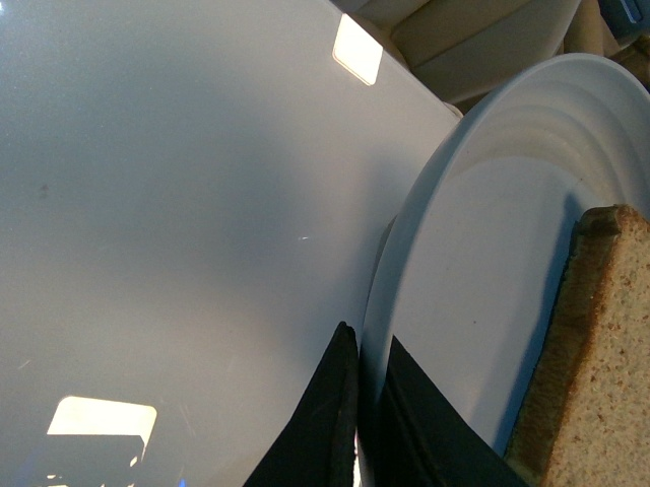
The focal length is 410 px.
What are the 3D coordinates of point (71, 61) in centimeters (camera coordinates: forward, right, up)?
(31.4, -19.8, 14.7)

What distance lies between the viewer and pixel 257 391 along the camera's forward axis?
0.381 m

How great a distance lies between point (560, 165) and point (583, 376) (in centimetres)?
7.9

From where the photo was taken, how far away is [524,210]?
0.147 meters

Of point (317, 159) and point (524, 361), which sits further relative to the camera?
point (317, 159)

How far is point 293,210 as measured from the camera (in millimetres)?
431

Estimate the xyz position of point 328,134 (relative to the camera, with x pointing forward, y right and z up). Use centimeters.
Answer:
(47.6, 0.5, 13.5)

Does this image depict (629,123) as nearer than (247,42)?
Yes

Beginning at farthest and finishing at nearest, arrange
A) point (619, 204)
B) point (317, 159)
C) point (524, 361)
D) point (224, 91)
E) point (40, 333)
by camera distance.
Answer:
point (317, 159)
point (224, 91)
point (40, 333)
point (619, 204)
point (524, 361)

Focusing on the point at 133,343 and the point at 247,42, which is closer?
the point at 133,343

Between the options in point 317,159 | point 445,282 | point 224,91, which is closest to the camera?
point 445,282

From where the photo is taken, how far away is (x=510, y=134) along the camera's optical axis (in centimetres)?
13.6

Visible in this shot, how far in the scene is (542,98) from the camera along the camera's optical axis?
136 mm

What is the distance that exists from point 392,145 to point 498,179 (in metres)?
0.426

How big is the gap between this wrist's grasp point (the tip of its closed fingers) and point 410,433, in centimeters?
3.7

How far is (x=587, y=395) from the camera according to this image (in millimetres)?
135

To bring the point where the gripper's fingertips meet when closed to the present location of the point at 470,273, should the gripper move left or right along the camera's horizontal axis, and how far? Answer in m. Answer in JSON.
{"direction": "right", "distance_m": 0.038}

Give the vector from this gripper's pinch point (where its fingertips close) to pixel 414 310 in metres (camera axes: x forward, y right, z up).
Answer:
(0.016, 0.017, 0.003)

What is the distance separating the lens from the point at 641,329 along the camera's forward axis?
149 millimetres

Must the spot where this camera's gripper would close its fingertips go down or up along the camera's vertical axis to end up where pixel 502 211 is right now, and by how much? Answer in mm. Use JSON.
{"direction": "up", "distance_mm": 34}

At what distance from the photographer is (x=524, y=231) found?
147 mm

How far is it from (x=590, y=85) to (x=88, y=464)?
36.9 cm

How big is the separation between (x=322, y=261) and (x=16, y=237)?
27.1 centimetres

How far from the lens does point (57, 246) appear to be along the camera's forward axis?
294 millimetres

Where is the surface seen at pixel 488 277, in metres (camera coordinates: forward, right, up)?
(0.136, 0.055, -0.010)

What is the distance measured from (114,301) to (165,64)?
0.702ft

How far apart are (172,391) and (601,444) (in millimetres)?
299
